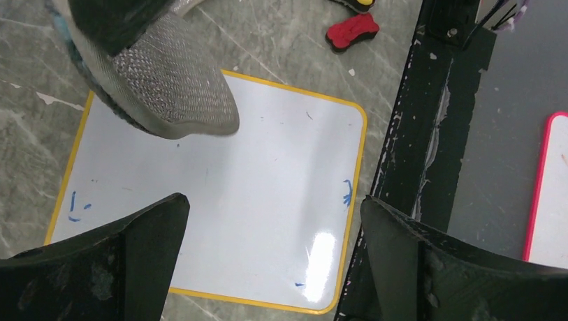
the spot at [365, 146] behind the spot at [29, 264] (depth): 35.0 cm.
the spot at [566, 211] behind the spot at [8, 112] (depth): 9.0 cm.
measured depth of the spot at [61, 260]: 6.8 cm.
